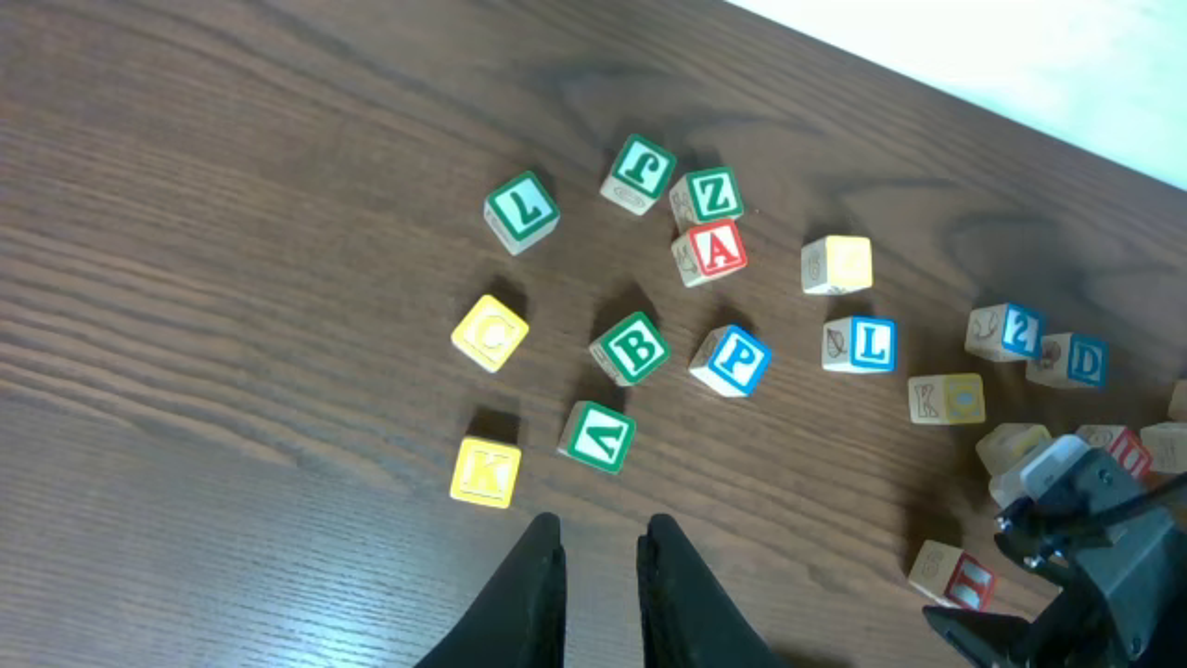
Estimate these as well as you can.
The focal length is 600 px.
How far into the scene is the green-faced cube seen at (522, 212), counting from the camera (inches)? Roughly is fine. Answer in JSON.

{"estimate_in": 13}

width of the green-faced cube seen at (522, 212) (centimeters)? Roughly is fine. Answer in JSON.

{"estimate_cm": 3}

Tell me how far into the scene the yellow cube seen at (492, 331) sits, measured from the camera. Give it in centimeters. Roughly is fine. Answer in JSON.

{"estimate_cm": 31}

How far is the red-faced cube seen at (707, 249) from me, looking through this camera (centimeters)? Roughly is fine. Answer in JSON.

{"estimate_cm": 34}

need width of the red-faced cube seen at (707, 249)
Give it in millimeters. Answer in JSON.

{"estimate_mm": 37}

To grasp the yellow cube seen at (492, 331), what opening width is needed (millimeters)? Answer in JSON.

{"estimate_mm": 29}

